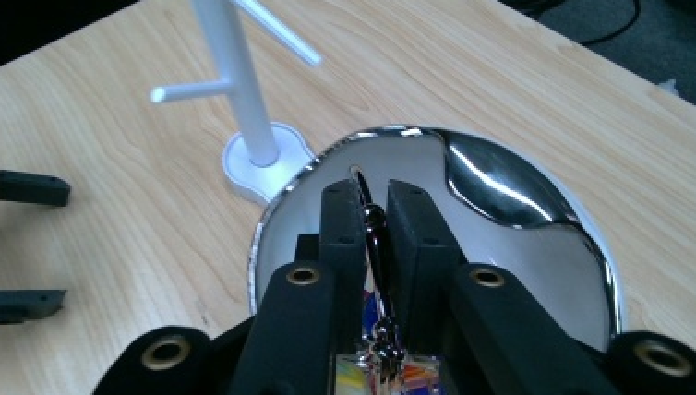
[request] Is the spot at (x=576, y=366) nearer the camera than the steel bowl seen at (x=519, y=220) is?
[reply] Yep.
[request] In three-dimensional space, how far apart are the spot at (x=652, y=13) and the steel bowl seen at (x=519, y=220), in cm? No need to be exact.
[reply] 161 centimeters.
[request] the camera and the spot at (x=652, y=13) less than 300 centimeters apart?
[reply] Yep.
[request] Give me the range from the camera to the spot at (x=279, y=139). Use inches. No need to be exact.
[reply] 11 inches.
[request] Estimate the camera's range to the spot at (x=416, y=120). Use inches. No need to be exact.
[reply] 12 inches.
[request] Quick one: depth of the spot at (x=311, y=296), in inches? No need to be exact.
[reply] 3 inches.
